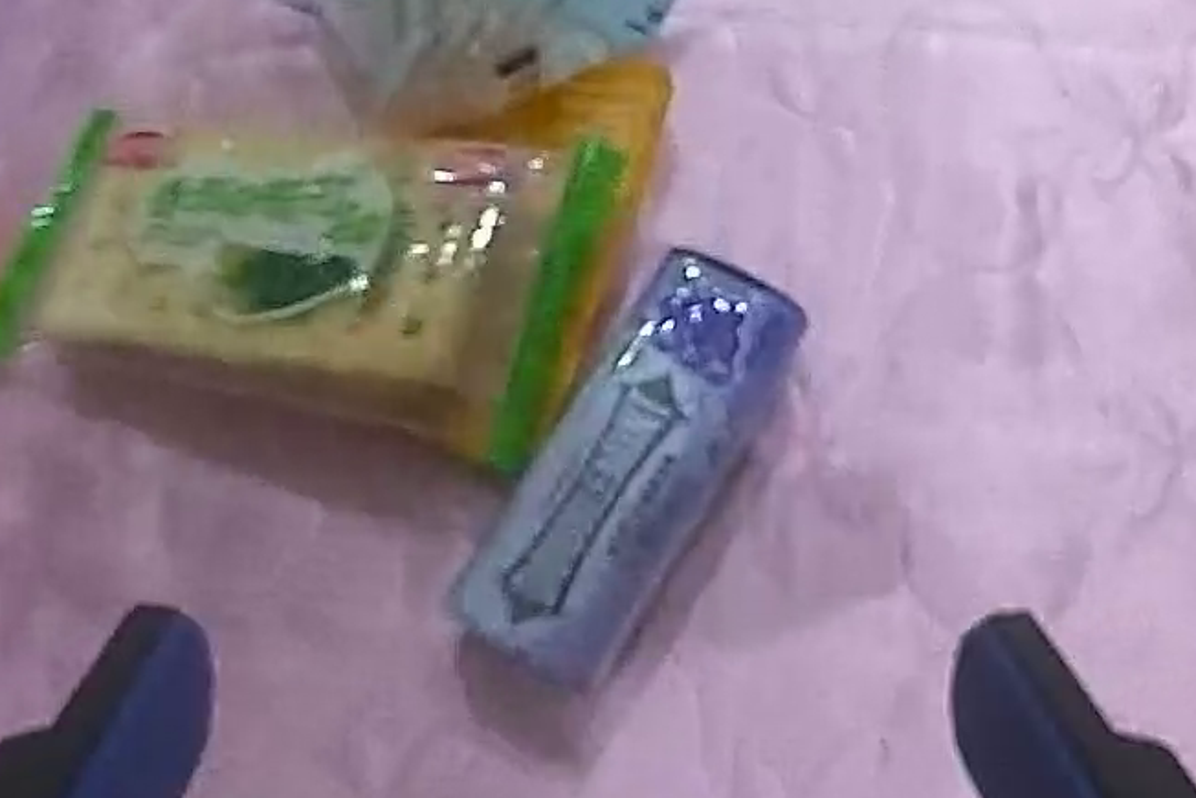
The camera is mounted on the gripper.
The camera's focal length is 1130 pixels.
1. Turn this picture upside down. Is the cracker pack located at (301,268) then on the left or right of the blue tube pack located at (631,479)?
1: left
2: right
2
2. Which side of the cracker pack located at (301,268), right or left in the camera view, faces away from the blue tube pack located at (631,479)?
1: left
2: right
1
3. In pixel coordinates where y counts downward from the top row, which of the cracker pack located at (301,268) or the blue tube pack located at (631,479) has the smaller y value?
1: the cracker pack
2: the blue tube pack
1
